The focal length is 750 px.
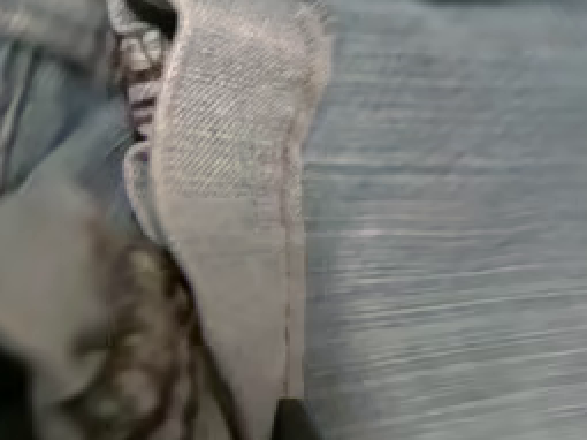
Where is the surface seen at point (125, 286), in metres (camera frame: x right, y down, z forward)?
(-0.019, 0.007, 0.084)

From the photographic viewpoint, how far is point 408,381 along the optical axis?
0.122 m

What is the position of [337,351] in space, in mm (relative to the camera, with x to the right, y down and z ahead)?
(7, 20, 116)

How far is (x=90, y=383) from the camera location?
0.076m

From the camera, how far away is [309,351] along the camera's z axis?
0.112 metres

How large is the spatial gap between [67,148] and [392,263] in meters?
0.054

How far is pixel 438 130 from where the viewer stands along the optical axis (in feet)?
0.401

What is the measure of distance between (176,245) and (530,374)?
0.244 feet

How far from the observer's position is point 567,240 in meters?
0.138

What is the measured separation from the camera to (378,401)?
11.9 cm

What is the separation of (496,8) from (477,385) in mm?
66

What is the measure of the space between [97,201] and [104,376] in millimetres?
24

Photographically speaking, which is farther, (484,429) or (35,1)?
(484,429)

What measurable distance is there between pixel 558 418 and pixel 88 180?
0.303 ft

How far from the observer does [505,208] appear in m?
0.131

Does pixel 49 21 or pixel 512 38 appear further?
pixel 512 38

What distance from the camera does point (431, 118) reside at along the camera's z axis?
121 mm

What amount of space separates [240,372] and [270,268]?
14 millimetres

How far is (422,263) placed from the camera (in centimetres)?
12.4

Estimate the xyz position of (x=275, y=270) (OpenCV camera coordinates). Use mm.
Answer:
(-3, 7, 100)

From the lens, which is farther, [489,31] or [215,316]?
[489,31]
